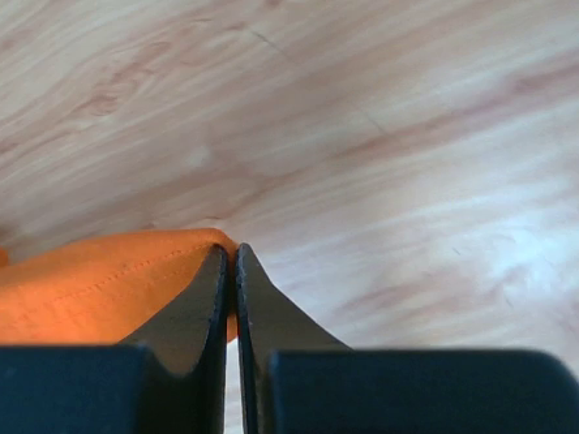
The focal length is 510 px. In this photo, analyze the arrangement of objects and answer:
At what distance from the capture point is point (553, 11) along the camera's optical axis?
0.938 feet

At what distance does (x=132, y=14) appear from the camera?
347 millimetres

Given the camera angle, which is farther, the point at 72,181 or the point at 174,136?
the point at 72,181

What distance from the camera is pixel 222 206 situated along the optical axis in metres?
0.35

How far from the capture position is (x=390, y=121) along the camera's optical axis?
12.44 inches

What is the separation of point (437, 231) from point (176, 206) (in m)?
0.18

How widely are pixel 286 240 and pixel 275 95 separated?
0.317ft

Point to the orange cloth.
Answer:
(21,286)

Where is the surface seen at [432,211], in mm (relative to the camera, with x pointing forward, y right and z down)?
(318, 86, -4)

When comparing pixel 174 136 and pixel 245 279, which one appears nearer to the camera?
pixel 245 279

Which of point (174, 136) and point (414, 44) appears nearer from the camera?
point (414, 44)

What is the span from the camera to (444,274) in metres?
0.32

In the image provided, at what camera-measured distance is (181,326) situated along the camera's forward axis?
85 millimetres

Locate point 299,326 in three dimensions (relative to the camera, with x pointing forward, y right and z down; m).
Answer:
(0.087, 0.001, 0.018)

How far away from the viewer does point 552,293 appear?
0.31m

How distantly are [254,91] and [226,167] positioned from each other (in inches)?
2.17

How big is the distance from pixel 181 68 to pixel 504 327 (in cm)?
26.5

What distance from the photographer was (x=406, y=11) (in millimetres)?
304
